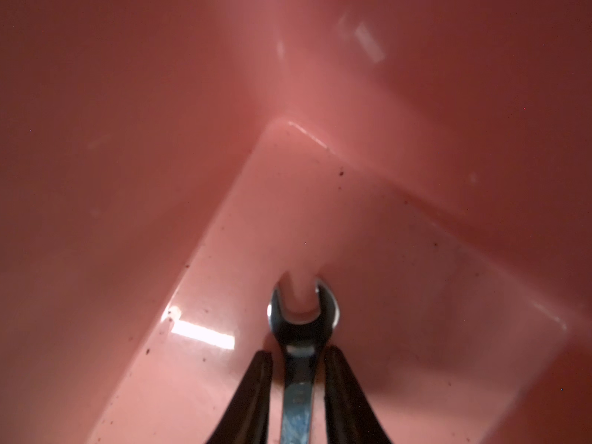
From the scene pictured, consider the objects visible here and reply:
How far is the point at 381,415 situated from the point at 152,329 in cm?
9.5

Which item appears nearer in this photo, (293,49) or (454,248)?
(293,49)

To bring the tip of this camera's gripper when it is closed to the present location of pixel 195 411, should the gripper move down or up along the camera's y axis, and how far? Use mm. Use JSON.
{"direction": "down", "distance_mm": 20}

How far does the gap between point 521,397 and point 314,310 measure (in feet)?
0.277

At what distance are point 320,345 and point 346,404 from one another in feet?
0.086

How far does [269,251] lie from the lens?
0.094 m

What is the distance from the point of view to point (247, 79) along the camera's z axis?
0.075 metres

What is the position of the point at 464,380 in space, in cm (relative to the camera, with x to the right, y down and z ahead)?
(6.5, 5.7, 9.7)

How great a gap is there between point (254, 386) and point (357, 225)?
0.198ft

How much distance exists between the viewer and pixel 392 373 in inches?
3.82

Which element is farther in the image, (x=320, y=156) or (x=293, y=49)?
(x=320, y=156)

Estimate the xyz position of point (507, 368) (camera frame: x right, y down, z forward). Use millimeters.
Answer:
(80, 52, 97)

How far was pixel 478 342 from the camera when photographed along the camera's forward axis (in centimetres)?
9.6

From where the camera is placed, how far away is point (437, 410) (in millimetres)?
98

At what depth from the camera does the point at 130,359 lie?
3.78 inches

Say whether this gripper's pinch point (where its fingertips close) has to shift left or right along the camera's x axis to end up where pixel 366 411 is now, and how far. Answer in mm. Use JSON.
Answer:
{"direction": "right", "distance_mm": 20}

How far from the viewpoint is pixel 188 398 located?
0.098m

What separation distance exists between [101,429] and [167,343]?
4.4cm

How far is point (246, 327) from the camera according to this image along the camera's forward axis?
0.312ft

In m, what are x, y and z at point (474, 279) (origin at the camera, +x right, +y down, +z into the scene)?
(0.067, 0.020, 0.095)

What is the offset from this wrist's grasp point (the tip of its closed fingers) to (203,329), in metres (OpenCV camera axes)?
(-0.034, -0.012, 0.000)

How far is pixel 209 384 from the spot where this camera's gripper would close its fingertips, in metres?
0.034

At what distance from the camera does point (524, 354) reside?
9.6cm

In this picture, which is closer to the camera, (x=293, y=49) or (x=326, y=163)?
(x=293, y=49)

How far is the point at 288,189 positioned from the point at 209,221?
0.032m
